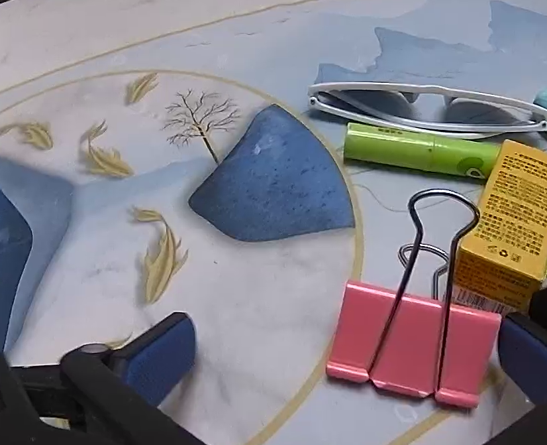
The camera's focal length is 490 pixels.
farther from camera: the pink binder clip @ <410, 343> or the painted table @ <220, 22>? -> The painted table
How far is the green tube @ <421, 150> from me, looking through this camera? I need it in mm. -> 215 millimeters
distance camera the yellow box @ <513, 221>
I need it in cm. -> 16.1 centimeters
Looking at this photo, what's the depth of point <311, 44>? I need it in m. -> 0.308 meters
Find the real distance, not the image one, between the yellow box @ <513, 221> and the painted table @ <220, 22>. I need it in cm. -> 25.7 centimeters
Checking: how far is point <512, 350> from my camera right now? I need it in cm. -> 11.7 centimeters
